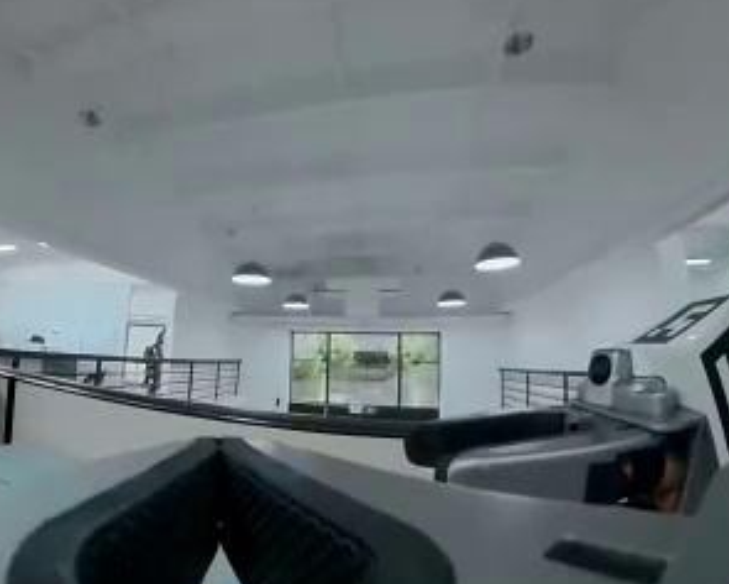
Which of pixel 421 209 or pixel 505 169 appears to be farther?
pixel 421 209

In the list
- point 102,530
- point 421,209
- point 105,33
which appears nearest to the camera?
point 102,530

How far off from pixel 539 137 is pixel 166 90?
4051 millimetres

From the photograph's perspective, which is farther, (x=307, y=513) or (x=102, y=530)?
(x=307, y=513)

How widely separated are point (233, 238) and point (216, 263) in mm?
551

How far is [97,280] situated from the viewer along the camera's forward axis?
469.2 centimetres

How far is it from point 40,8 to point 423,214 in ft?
17.421

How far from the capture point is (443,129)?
13.155 ft

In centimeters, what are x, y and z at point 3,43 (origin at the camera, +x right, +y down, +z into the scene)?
(-269.7, -205.4, 159.6)

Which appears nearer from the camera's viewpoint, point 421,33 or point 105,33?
point 105,33

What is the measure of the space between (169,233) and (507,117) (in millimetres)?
4384

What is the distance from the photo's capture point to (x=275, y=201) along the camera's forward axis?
5054 millimetres

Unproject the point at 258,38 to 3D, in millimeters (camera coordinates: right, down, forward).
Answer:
(-707, -2041, 2513)

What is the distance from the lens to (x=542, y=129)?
405.7 cm

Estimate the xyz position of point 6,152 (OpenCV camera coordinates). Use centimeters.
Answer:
(-294.0, -119.8, 199.5)

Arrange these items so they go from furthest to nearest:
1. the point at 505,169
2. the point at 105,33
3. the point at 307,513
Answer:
the point at 505,169 > the point at 105,33 > the point at 307,513

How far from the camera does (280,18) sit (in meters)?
2.378

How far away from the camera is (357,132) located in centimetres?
390.0

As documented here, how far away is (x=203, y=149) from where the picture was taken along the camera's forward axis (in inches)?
148.07

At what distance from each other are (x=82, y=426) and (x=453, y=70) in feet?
12.355

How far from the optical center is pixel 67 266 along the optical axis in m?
4.481

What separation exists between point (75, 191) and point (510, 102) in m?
4.556

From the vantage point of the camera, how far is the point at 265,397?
6.367 m
